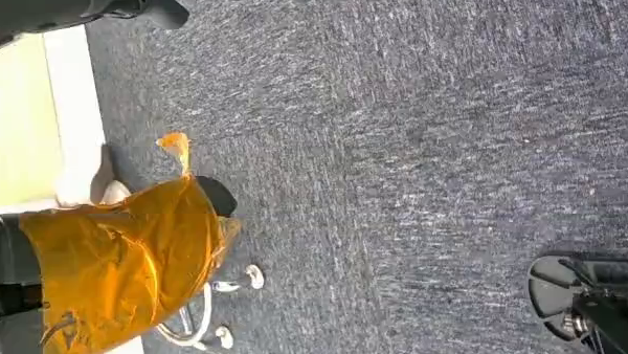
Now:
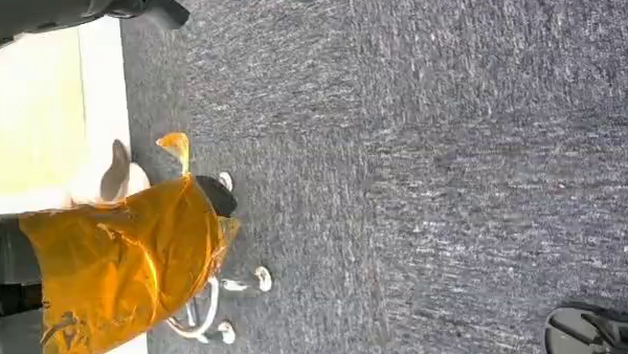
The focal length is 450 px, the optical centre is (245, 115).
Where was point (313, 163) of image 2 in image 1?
[291, 154]
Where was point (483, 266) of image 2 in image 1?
[463, 230]
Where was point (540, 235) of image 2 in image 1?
[513, 191]
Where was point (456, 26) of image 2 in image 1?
[412, 2]
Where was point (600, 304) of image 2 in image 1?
[574, 248]
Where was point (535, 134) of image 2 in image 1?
[496, 95]
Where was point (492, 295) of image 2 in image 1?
[476, 257]
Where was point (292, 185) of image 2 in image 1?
[273, 179]
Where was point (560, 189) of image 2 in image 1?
[525, 144]
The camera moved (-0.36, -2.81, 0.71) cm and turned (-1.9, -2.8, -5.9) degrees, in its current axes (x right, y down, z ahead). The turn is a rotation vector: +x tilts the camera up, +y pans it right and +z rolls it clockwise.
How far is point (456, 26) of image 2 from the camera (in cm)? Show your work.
In image 1: (412, 2)
Lens distortion: small
With the camera's turn undone = (412, 2) rotated by (1.9, 2.8, 5.9) degrees = (451, 3)
Shift in y = 3 - 26 = -23 px
Pixels from centre = 3 - 115 = -112 px
Depth = (focal length × move down - pixels from centre × move ahead) / shift = (450 × (-2.81) - (-112) × 0.71) / (-23) = (-1264.5 - (-79.52)) / (-23) = -1184.98 / (-23) = 51.5 cm
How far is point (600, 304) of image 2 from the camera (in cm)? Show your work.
In image 1: (574, 248)
Lens distortion: small
With the camera's turn undone = (574, 248) rotated by (1.9, 2.8, 5.9) degrees = (590, 272)
Shift in y = 272 - 304 = -32 px
Pixels from centre = 272 - 115 = 157 px
Depth = (focal length × move down - pixels from centre × move ahead) / shift = (450 × (-2.81) - 157 × 0.71) / (-32) = (-1264.5 - 111.47) / (-32) = -1375.97 / (-32) = 43.0 cm
